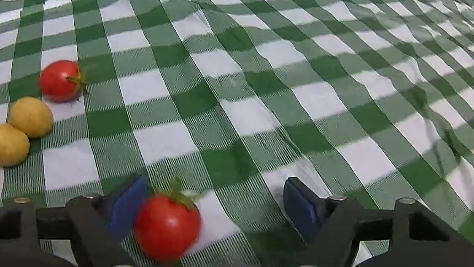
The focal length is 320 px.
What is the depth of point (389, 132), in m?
0.20
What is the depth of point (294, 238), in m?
0.14
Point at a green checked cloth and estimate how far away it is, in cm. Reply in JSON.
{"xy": [262, 36], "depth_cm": 27.6}
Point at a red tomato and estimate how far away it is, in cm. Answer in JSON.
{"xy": [168, 225], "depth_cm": 11.6}
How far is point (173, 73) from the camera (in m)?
0.23
